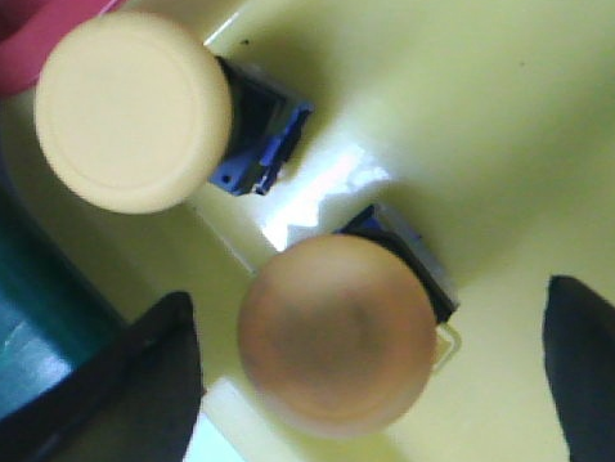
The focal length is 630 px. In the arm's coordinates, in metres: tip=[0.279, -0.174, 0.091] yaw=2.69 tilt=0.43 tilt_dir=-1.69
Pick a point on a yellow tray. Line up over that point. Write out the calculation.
Yellow tray: at (535, 53)
Where the gripper would land: (378, 329)
Gap right in the image ≈ 0.038 m
Gap up in the image ≈ 0.065 m
Image right, in the arm's axes = (cos(yaw), sin(yaw)) = (cos(2.69), sin(2.69)) = (-0.900, 0.436)
Image up, in the arm's axes = (-sin(yaw), cos(yaw)) = (-0.436, -0.900)
Move = gap right × image right + gap up × image up = 0.038 × (-0.900, 0.436) + 0.065 × (-0.436, -0.900) = (-0.063, -0.042) m
New position = tip + move = (0.279, -0.174) + (-0.063, -0.042) = (0.216, -0.216) m
Distance to move = √((-0.063)² + (-0.042)²) = 0.076 m
Lined up to begin with (within 0.02 m)? 0.076 ≥ 0.02, so no
